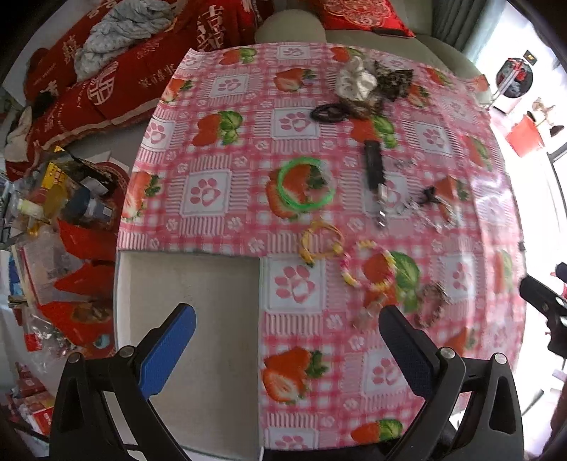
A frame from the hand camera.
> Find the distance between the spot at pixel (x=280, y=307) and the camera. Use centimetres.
25.8 centimetres.
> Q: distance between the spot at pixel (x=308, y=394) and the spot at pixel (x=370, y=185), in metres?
0.294 metres.
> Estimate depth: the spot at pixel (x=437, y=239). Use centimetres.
26.5 centimetres.
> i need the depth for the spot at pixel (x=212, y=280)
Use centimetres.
26.2 centimetres.
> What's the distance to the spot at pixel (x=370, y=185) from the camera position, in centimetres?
28.0 centimetres.
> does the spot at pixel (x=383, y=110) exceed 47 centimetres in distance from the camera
No.
